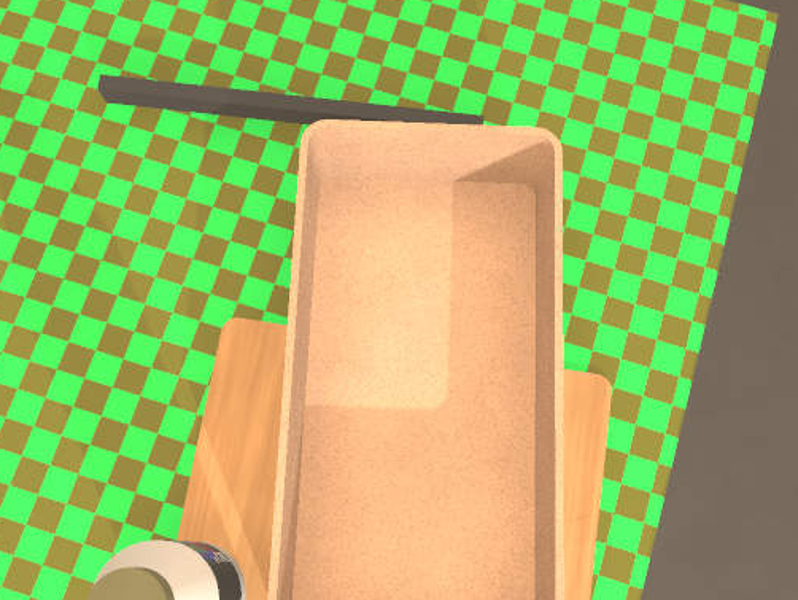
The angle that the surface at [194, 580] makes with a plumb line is 27°.
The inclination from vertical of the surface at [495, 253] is 90°.
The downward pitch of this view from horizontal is 75°.
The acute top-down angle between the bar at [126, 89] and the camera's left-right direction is 7°.
